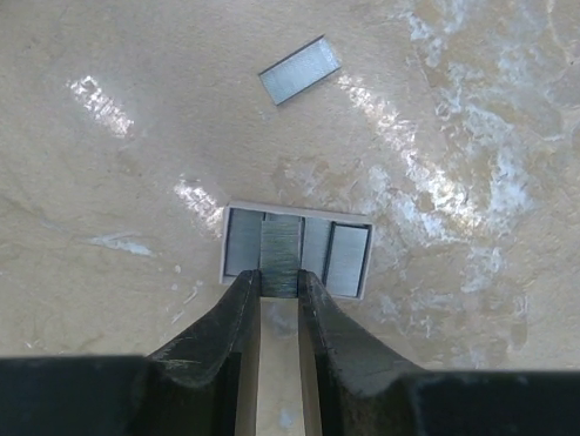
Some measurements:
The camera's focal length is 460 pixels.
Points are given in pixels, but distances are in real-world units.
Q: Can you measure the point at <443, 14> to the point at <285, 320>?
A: 12.8 centimetres.
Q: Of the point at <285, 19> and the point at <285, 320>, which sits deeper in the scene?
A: The point at <285, 320>.
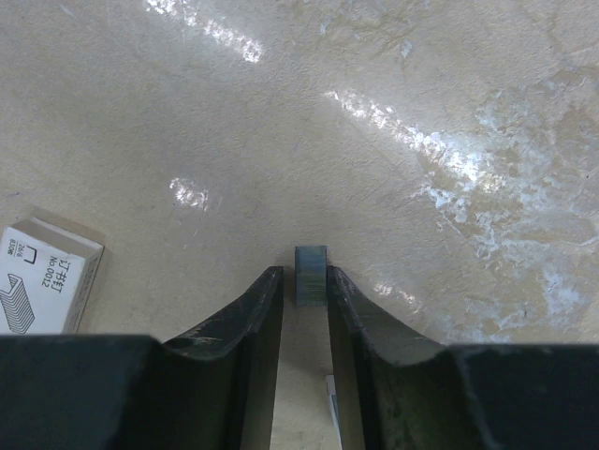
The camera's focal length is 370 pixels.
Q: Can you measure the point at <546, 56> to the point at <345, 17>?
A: 7.4 centimetres.
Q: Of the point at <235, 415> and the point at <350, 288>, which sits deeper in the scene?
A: The point at <350, 288>.
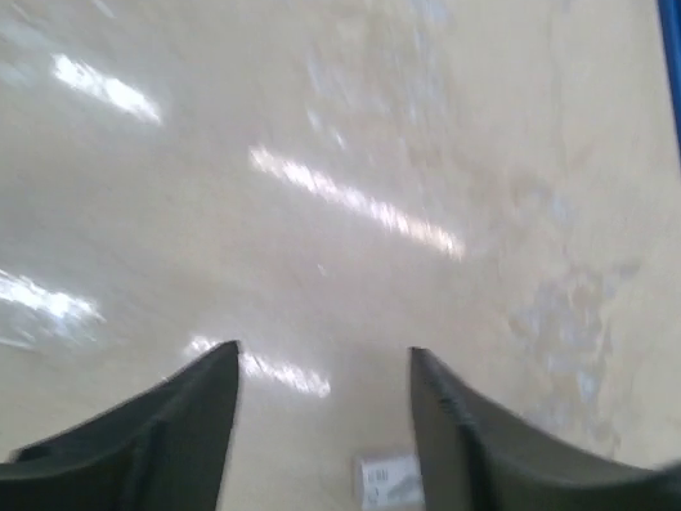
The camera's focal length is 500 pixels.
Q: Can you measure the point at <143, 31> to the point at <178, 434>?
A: 22.6 centimetres.
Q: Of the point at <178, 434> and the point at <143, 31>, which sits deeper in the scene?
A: The point at <143, 31>.
